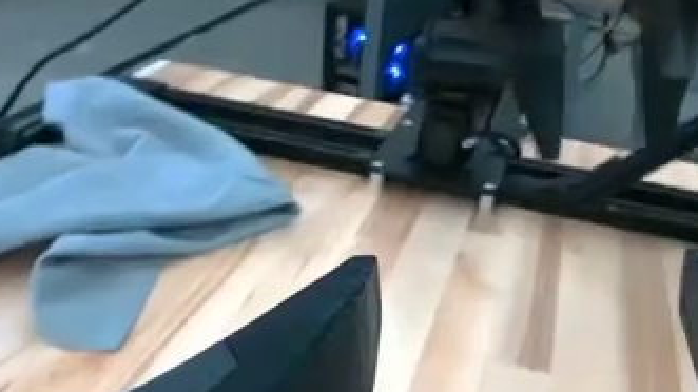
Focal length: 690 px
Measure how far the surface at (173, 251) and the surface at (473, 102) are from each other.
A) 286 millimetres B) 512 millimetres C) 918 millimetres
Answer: A
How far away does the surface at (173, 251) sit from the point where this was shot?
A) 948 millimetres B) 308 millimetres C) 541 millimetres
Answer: C
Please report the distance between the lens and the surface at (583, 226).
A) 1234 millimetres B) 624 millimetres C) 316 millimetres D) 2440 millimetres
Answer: B
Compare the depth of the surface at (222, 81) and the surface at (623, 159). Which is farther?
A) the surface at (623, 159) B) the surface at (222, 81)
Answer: B
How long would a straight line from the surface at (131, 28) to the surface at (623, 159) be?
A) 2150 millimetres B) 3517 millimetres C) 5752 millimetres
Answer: B
